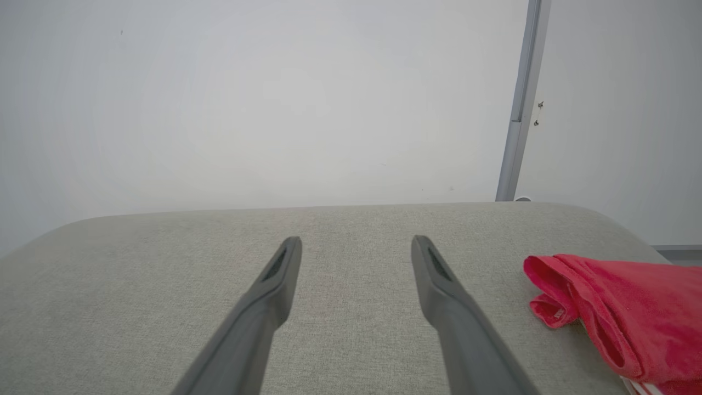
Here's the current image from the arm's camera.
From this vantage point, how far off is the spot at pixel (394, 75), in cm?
~53.4 cm

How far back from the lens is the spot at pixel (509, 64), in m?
~0.513 m

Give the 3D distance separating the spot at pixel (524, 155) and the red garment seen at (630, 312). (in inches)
~19.0 in

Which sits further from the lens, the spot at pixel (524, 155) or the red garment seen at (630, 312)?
the spot at pixel (524, 155)

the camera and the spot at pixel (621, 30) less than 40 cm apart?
no

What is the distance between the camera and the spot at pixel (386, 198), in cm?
~65.8 cm

